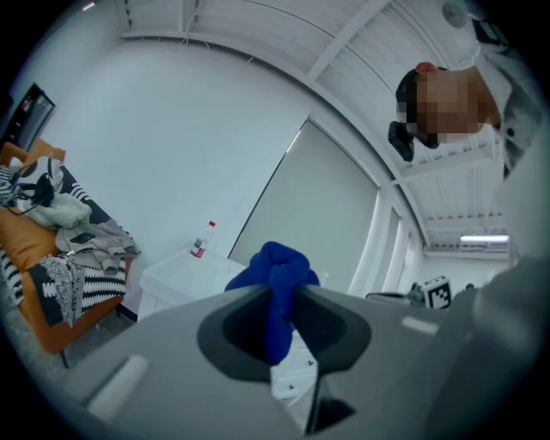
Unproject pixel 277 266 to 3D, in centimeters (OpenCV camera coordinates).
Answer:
(0.0, 4.0, 10.6)

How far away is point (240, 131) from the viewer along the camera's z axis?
2.835 ft

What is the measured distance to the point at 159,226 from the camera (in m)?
0.647

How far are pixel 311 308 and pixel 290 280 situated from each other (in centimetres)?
3.0

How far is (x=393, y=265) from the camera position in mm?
1838

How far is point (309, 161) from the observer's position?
1.274m

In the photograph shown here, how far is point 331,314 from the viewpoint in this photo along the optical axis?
59 mm

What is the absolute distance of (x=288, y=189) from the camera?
116.6 cm

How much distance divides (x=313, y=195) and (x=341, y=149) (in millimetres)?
874

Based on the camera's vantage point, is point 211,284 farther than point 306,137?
No

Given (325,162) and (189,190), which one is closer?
(189,190)

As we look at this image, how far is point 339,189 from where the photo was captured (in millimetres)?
1412

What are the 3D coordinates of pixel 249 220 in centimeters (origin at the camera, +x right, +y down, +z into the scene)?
(-22.3, 0.7, 103.1)

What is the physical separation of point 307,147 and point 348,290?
5.911 ft

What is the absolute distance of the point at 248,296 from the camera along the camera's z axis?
3.09 inches

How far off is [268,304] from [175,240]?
2.819 ft

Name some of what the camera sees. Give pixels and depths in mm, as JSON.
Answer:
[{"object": "blue cloth", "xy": [277, 275], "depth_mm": 101}]

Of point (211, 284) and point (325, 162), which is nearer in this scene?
point (211, 284)
